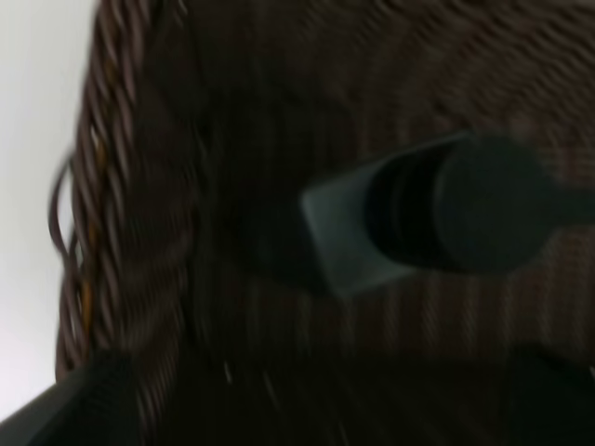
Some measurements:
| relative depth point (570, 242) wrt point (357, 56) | 4.9 centimetres |
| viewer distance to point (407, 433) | 24.7 centimetres |
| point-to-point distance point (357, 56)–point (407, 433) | 17.3 centimetres |
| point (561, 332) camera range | 32.3 centimetres |
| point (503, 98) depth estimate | 29.3 centimetres |
